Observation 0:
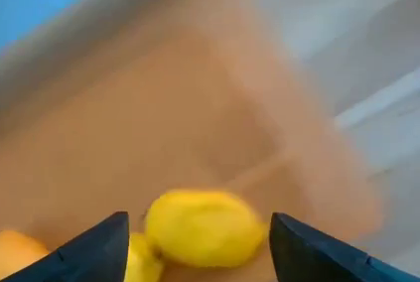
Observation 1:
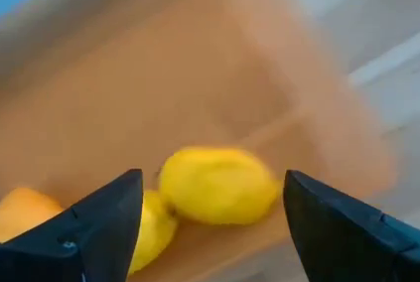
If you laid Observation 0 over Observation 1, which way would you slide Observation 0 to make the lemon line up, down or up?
up
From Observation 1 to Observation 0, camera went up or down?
up
